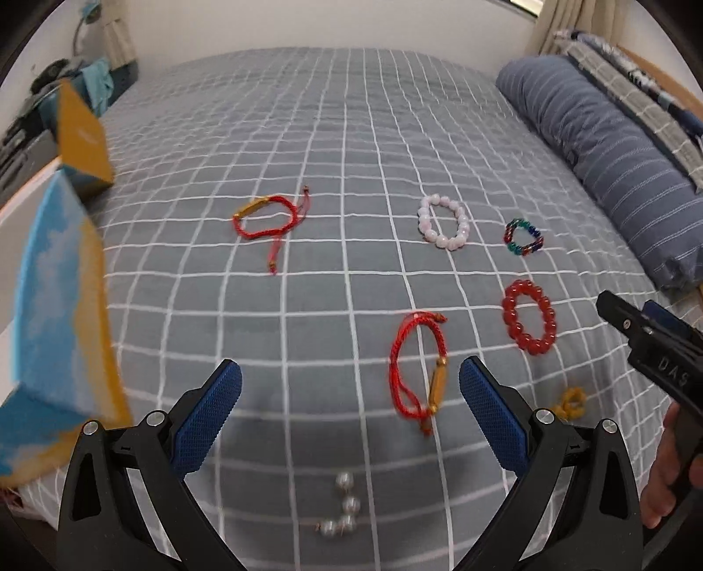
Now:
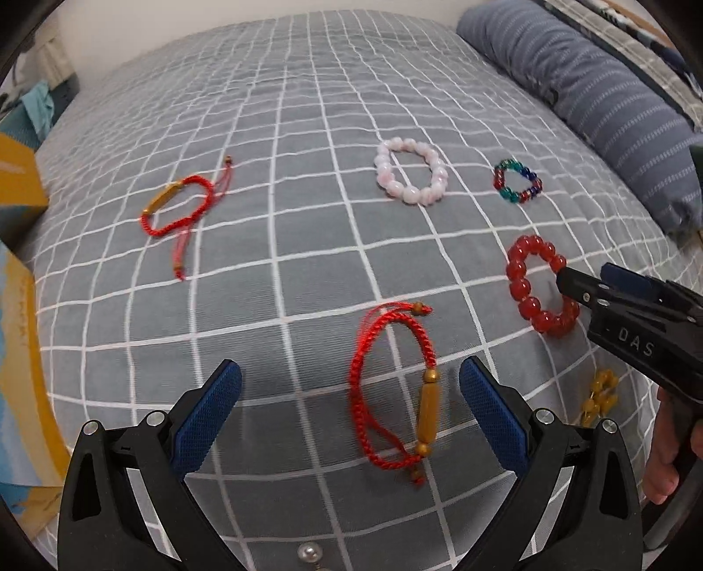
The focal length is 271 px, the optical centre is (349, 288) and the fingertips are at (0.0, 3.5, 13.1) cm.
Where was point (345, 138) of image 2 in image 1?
[396, 187]
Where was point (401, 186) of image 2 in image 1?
[435, 233]
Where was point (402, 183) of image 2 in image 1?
[436, 232]
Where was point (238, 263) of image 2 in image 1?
[319, 270]
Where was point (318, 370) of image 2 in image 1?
[370, 347]
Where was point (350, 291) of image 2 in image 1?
[395, 300]
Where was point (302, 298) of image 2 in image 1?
[364, 300]
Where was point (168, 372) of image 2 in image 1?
[257, 337]
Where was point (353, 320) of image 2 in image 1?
[396, 319]
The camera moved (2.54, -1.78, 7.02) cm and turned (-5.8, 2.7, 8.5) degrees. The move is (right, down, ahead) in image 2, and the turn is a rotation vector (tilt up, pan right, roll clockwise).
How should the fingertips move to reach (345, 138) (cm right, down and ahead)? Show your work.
Match in image 1: (396, 187)
Lens distortion: too large to triangulate
Depth ≈ 22.0 cm
Right of the camera ≈ -0.4 cm
Down from the camera ≈ -13.7 cm
From the fingertips = (right, down, depth) - fingertips = (-0.4, -13.7, 22.0) - (0.0, 3.5, 13.1) = (-0.4, -17.2, 8.9) cm
Between the fingers? no
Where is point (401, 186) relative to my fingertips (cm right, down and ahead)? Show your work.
Match in image 1: (435, 233)
Lens distortion: too large to triangulate
Depth ≈ 17.3 cm
Right of the camera ≈ 3.5 cm
Down from the camera ≈ -7.0 cm
From the fingertips = (right, down, depth) - fingertips = (3.5, -7.0, 17.3) - (0.0, 3.5, 13.1) = (3.5, -10.5, 4.2) cm
Between the fingers? no
